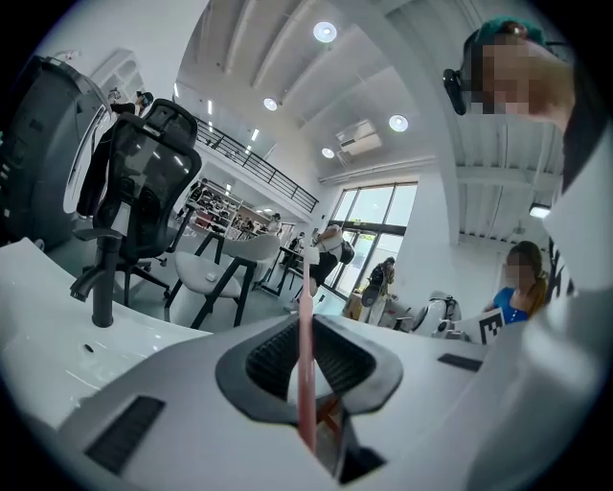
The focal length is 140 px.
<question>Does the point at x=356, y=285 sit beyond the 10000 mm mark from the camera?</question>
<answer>nope</answer>
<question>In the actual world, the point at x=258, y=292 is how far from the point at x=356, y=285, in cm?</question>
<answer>320.8 cm</answer>
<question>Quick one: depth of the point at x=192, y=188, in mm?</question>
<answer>3512 mm</answer>
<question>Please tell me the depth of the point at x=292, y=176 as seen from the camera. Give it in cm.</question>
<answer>588.3 cm</answer>
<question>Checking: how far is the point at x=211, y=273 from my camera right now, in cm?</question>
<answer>63.0 cm</answer>
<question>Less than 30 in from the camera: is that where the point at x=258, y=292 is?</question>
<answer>nope</answer>
